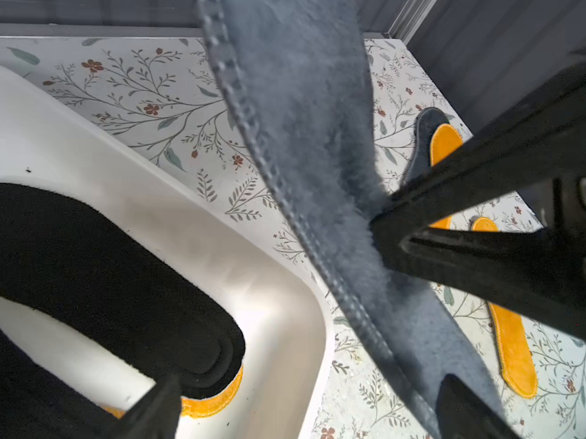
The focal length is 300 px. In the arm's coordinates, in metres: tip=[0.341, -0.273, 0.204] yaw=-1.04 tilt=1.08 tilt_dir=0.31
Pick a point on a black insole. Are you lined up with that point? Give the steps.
Black insole: at (31, 241)
Going straight down, the gripper lands at: (219, 412)
Error right in the picture ≈ -0.154 m
Error up in the picture ≈ 0.097 m
Picture right, in the arm's axes = (cos(yaw), sin(yaw)) = (cos(-1.04), sin(-1.04)) = (0.506, -0.862)
Picture up, in the arm's axes = (-sin(yaw), cos(yaw)) = (0.862, 0.506)
Move = error right × picture right + error up × picture up = -0.154 × (0.506, -0.862) + 0.097 × (0.862, 0.506) = (0.006, 0.182) m
Target = tip + move = (0.341, -0.273) + (0.006, 0.182) = (0.347, -0.091) m
Distance to move = √(0.006² + 0.182²) = 0.182 m
Lined up (within 0.02 m)? 0.182 ≥ 0.02, so no
